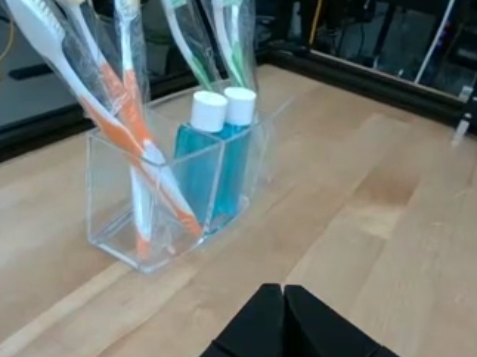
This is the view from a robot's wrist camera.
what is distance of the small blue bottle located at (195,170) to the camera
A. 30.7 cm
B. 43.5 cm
A.
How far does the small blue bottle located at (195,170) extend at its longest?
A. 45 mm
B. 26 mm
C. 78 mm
C.
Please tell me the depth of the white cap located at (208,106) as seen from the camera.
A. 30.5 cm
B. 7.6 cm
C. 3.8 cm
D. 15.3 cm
A.
